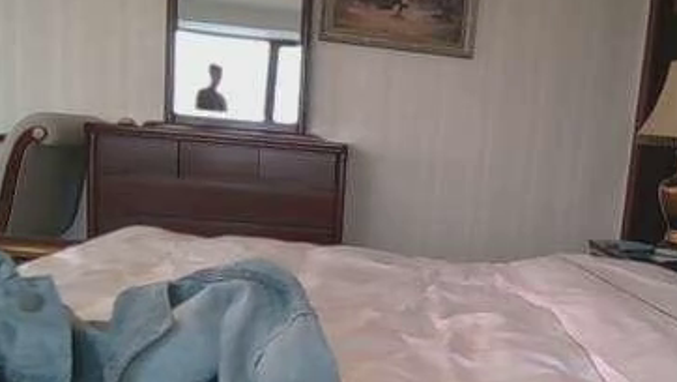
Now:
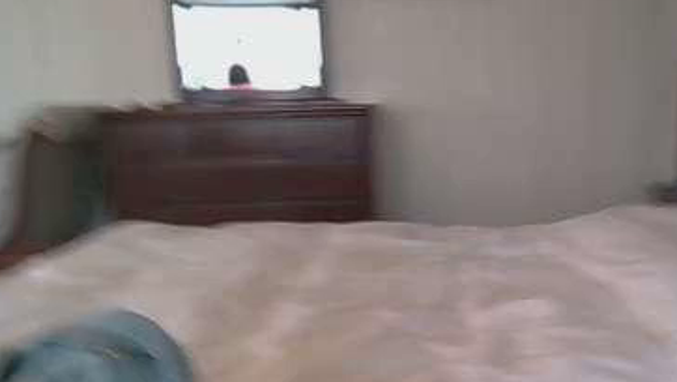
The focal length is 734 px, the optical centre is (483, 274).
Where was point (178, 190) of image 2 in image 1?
[158, 203]
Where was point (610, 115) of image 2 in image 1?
[563, 177]
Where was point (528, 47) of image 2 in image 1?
[494, 108]
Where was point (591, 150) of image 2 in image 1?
[543, 207]
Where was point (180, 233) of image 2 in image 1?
[183, 238]
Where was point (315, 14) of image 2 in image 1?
[298, 54]
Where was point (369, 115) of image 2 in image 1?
[344, 153]
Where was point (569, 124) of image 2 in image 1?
[525, 181]
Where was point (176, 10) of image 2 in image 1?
[177, 39]
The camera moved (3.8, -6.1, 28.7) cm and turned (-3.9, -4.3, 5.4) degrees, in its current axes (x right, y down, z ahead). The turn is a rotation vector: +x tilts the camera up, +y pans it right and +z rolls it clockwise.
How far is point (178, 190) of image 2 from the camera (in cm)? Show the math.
In image 1: (158, 203)
Lens distortion: small
Corrected for the turn = (158, 203) rotated by (3.9, 4.3, -5.4) degrees = (212, 183)
Disparity in x = 212 - 178 = 34 px
Pixels from centre = 212 - 483 = -271 px
Depth = (focal length * move right - pixels from centre * move ahead) / disparity = (734 * 3.8 - (-271) * 28.7) / 34 = (2789.2 - (-7777.7)) / 34 = 10566.9 / 34 = 310.8 cm
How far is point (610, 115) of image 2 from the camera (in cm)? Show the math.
In image 1: (563, 177)
Lens distortion: small
Corrected for the turn = (563, 177) rotated by (3.9, 4.3, -5.4) degrees = (608, 114)
Disparity in x = 608 - 610 = -2 px, too small to triangulate
Depth: about 372.4 cm
